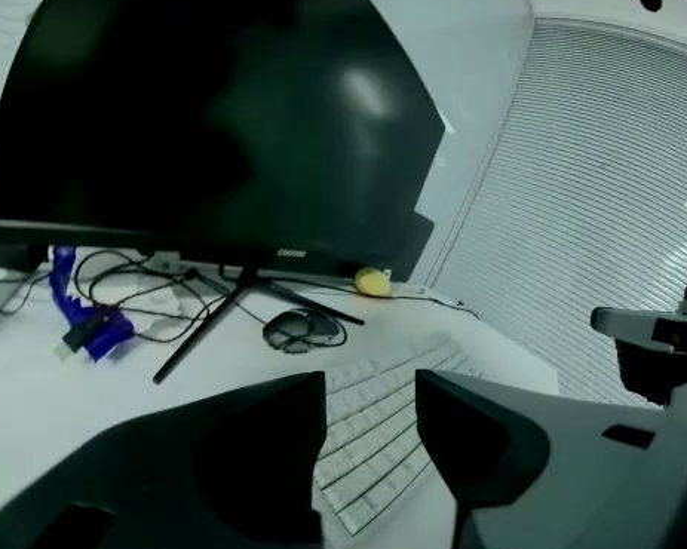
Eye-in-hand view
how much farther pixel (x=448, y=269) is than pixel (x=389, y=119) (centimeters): 60.6
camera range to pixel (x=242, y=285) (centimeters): 34.0
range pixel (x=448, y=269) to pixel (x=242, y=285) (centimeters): 83.6
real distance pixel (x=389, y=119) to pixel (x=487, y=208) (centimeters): 71.2
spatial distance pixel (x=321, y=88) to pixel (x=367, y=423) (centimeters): 36.7
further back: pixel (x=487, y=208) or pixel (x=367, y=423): pixel (x=487, y=208)
